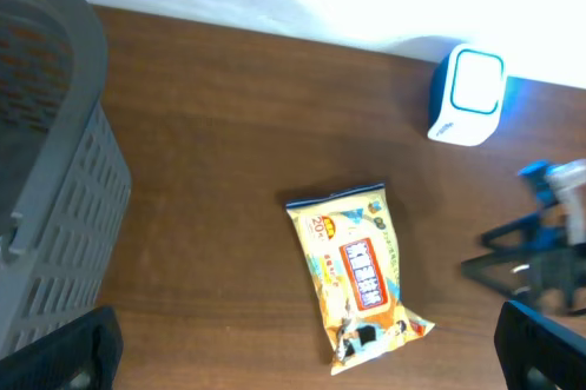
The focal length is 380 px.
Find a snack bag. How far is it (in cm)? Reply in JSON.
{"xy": [342, 220], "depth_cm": 50.0}
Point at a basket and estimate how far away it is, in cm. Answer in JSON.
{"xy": [39, 66], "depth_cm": 33.4}
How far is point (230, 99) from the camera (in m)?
0.55
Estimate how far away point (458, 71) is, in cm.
54.6
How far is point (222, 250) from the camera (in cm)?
49.6
